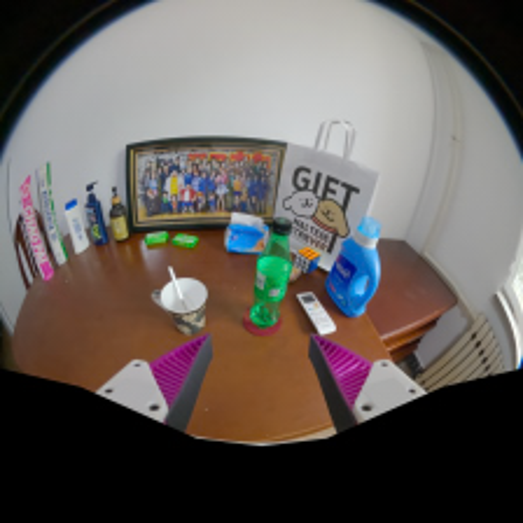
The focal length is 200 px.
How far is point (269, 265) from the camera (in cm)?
33.3
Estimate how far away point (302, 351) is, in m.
0.40
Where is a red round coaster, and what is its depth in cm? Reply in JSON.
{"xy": [248, 323], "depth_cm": 44.3}
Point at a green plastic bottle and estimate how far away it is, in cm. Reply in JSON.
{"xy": [274, 265], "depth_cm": 33.1}
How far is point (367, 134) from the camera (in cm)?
72.5
